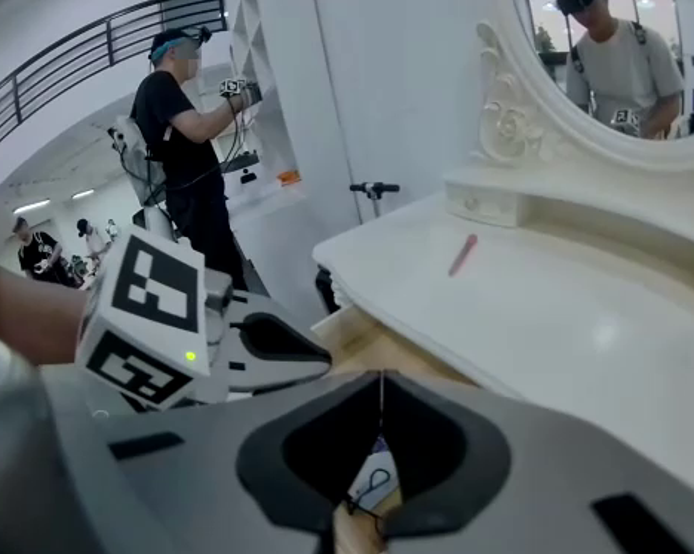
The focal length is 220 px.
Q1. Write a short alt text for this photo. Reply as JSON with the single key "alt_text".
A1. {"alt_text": "Gripper view of a white dressing table with an open drawer, while a person in black wearing a head-mounted device works at white shelves nearby."}

Q2. Could you figure out which of the pink stick at column 463, row 257 and the spot at column 410, row 80 is farther away? Return JSON.
A2. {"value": "spot at column 410, row 80"}

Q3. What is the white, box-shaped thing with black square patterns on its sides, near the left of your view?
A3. It is a cube covered with black-and-white fiducial markers, the kind used for tracking.

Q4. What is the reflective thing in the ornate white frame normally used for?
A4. It is a mirror, normally used for looking at your own reflection, such as when grooming or putting on makeup.

